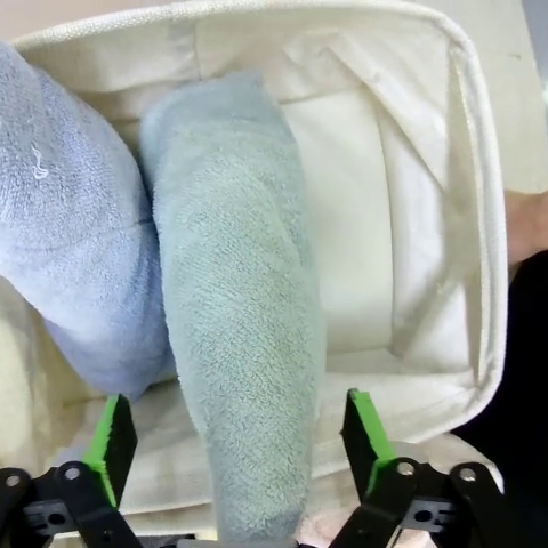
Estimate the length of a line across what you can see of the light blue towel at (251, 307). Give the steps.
True size ≈ 6.0 cm
Opposite edges: (168, 321), (317, 297)
Size in the image = √((317 − 168)² + (321 − 297)²) = 151 px
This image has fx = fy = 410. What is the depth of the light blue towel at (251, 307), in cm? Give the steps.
Depth = focal length × true size ÷ size in the image = 410 × 6.0 ÷ 151 = 16.3 cm
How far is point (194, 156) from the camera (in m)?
0.184
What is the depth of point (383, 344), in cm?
29.8
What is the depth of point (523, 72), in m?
1.104
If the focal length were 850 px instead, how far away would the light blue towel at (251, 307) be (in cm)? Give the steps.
Depth = focal length × true size ÷ size in the image = 850 × 6.0 ÷ 151 = 33.8 cm
